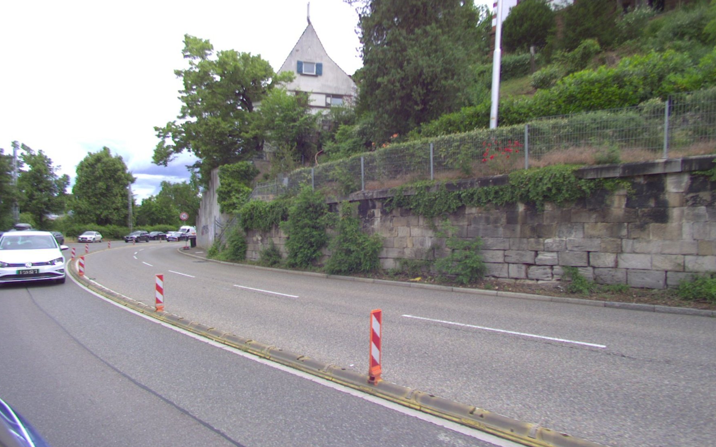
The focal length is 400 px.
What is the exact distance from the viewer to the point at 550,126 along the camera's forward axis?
962 centimetres

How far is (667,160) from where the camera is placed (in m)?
7.71

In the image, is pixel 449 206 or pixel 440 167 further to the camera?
pixel 440 167

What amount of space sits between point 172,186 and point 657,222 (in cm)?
4357

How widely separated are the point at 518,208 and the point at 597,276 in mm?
2115

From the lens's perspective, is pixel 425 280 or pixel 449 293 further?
pixel 425 280

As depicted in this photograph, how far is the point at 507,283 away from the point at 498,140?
11.3 feet

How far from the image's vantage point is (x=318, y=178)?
48.7 feet

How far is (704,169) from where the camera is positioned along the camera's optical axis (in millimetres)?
7415

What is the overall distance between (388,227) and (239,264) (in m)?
9.26

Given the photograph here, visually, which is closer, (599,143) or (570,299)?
(570,299)

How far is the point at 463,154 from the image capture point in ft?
33.8

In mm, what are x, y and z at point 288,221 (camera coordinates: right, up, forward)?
(-2724, 67, 15691)

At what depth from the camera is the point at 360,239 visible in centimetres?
1234

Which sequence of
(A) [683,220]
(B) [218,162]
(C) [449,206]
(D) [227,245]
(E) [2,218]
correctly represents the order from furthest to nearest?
(E) [2,218]
(B) [218,162]
(D) [227,245]
(C) [449,206]
(A) [683,220]

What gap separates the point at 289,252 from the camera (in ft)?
48.5

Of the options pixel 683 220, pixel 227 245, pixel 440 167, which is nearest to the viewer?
pixel 683 220

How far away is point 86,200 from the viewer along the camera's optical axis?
60.5m

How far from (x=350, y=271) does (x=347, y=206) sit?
2.01m

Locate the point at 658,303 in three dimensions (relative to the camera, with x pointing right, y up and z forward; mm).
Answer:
(5471, -1426, 7633)

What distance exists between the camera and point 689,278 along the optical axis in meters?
7.63

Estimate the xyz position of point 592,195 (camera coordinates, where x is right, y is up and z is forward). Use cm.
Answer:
(483, 56, 858)

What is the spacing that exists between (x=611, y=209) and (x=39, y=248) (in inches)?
666
